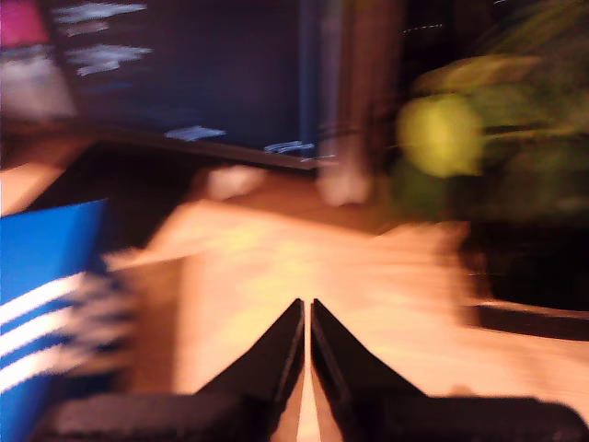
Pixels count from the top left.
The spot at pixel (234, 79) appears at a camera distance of 30.0 cm.
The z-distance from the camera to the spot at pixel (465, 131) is 25.8 cm.
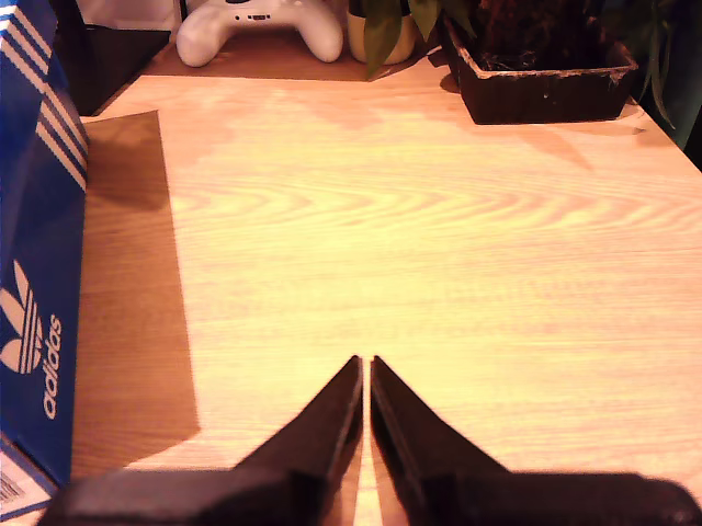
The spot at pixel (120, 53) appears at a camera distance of 50.1 cm.
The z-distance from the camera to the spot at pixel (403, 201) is 32.8 cm.
